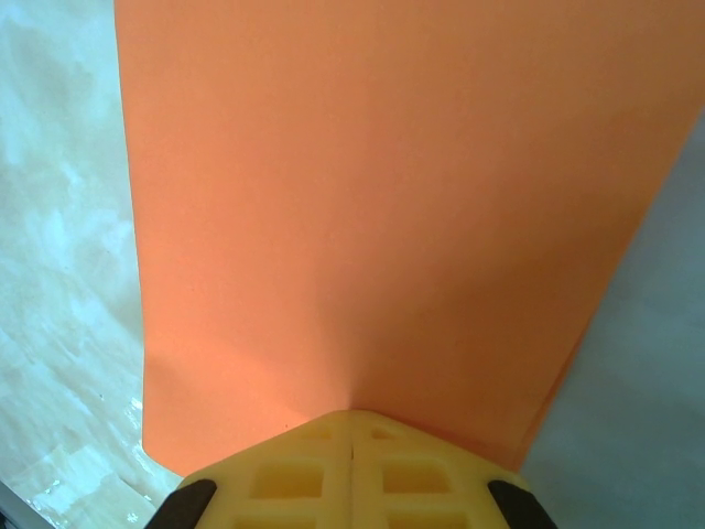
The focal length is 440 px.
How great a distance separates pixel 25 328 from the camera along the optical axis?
0.157 m

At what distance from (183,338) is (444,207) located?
76 mm

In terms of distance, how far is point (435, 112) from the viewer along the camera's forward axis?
6.2cm

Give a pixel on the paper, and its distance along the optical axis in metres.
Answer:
[386,198], 0.070 metres

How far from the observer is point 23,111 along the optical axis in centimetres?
11.1

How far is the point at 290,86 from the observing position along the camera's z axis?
7.1cm

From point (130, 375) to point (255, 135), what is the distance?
0.092 meters

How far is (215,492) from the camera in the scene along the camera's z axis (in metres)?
0.061

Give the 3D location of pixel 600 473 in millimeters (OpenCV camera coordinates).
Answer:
(40, 33, 69)

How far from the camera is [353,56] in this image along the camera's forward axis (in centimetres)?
6.5

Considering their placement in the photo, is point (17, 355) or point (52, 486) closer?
point (17, 355)

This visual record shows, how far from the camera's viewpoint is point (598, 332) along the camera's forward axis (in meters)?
0.062

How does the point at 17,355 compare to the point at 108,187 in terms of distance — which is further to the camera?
the point at 17,355

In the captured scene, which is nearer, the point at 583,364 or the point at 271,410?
the point at 583,364

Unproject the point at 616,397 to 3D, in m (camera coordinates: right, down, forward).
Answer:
(0.039, 0.019, 0.064)

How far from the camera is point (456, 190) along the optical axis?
0.210 feet

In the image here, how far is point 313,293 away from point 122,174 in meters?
0.056

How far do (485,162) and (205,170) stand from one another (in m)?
0.055
